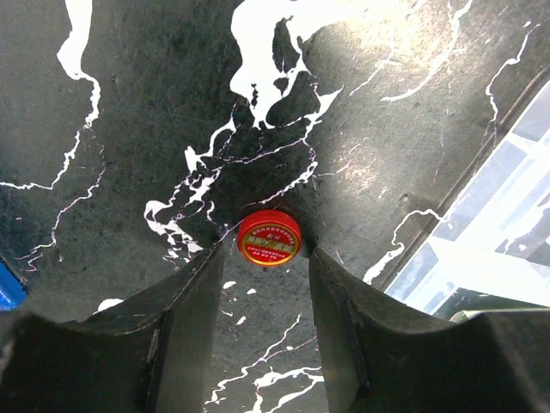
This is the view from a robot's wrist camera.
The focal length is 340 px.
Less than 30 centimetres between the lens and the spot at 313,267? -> yep
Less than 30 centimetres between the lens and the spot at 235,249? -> yep
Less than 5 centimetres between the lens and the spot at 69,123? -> nope
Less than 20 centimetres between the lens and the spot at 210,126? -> yep
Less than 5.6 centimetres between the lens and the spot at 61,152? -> nope
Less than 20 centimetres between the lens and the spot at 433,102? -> yep
